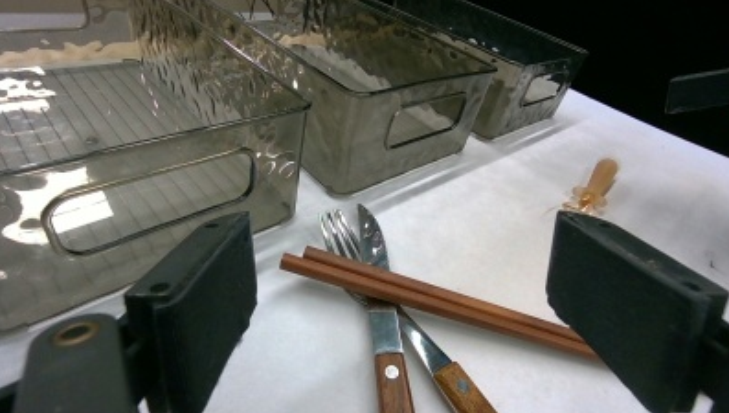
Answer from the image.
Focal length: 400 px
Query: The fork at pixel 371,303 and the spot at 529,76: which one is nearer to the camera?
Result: the fork at pixel 371,303
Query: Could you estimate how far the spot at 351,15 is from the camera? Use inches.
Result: 16.1 in
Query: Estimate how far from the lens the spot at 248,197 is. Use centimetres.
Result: 20.5 cm
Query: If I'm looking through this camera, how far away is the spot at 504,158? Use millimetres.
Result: 362 mm
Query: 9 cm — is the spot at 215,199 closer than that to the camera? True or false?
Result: false
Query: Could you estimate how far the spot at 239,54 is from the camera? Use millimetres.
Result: 237 mm
